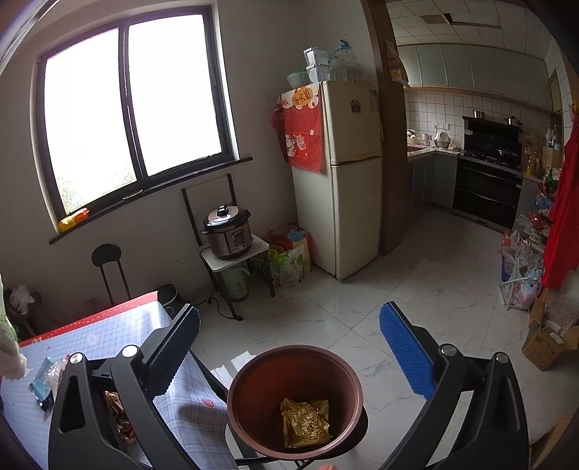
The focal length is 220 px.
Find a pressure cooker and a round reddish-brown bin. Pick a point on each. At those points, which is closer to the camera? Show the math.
Pressure cooker: pixel (227, 231), depth ~ 119.4 cm
Round reddish-brown bin: pixel (295, 398), depth ~ 47.0 cm
Depths: 47.0 < 119.4
Closer: round reddish-brown bin
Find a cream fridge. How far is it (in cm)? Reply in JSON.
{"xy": [347, 174], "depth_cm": 127.0}
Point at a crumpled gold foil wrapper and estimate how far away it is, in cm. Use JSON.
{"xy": [307, 421], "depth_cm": 40.7}
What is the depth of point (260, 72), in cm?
129.8
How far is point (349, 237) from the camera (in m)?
1.483
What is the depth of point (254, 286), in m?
1.704
